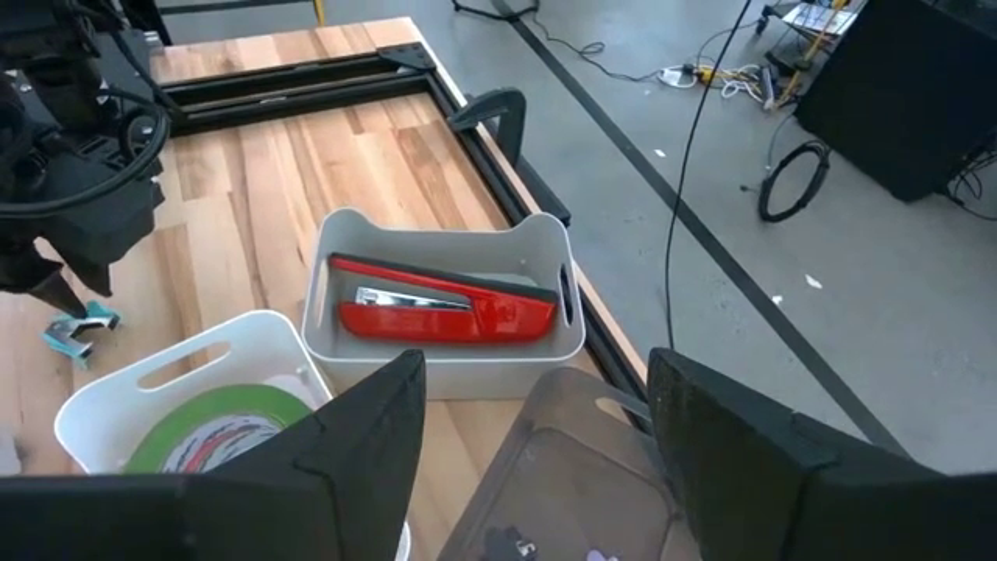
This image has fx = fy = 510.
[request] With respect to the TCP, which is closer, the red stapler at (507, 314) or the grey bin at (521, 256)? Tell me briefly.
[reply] The red stapler, it's closer.
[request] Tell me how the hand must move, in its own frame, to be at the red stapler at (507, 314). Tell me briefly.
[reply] Move 0.002 m left, 0.109 m down and 0.274 m forward.
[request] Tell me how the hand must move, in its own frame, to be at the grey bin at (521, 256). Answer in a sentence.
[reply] It's 0.012 m right, 0.081 m down and 0.335 m forward in the gripper's frame.
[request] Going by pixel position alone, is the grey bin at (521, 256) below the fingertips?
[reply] No.
